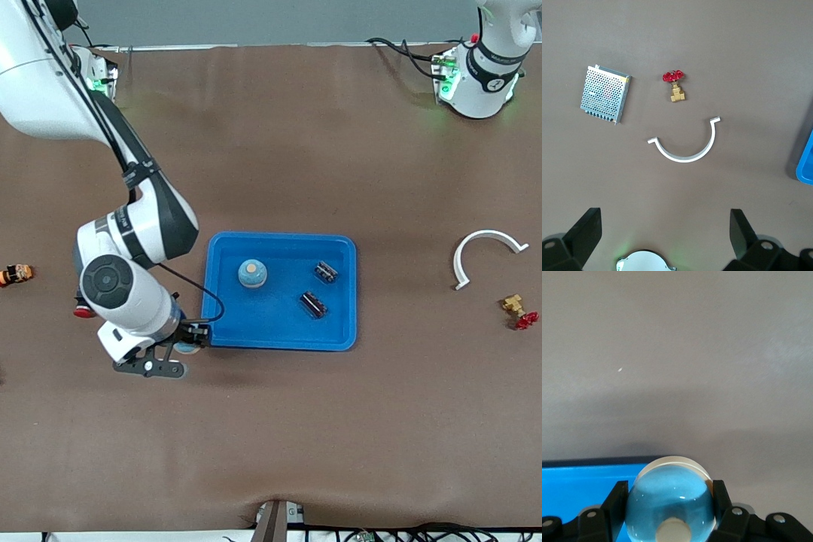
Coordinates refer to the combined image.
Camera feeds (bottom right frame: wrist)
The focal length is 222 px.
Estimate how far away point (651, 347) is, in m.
0.245
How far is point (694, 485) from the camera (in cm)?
13.5
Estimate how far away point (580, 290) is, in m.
0.245
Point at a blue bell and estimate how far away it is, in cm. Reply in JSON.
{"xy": [669, 505], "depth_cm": 12.4}
